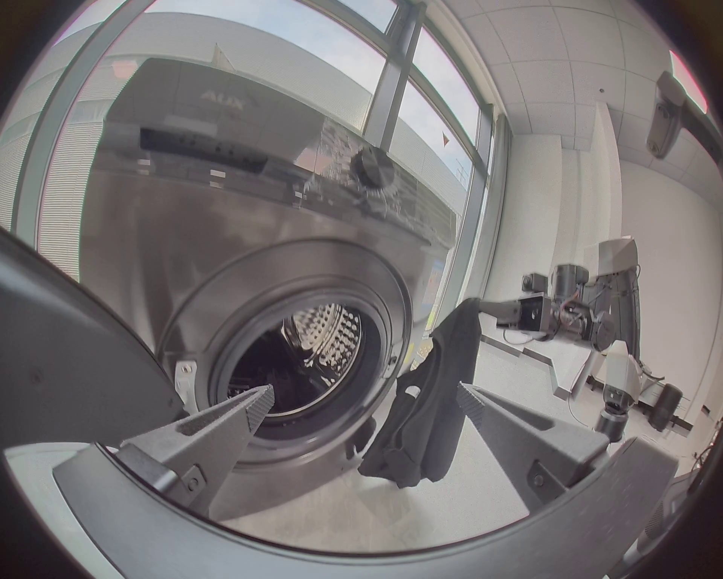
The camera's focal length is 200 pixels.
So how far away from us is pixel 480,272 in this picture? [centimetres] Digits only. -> 192.9
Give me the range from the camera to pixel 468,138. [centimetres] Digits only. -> 140.5
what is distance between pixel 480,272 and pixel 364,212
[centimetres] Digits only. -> 212.6
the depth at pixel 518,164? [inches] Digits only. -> 68.5
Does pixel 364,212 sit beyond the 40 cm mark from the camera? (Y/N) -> N
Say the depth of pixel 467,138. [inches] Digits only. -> 55.3
